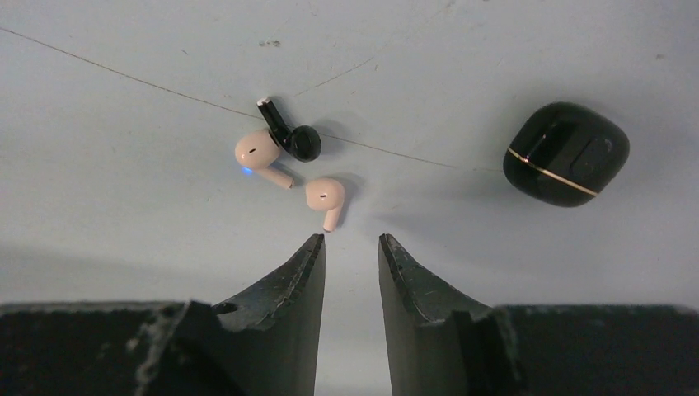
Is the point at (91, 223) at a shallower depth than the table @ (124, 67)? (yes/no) no
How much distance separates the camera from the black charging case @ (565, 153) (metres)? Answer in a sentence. From the viewpoint of this photo, the black charging case @ (565, 153) is 0.153 m away.
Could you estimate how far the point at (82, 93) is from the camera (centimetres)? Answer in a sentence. The point at (82, 93) appears at a camera distance of 13.3 cm.
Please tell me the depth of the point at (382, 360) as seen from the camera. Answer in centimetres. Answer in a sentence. The distance between the lens and the point at (382, 360) is 25.4 cm.
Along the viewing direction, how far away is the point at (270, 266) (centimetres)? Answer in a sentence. The point at (270, 266) is at a depth of 19.2 cm.
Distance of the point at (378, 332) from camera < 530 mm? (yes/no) yes
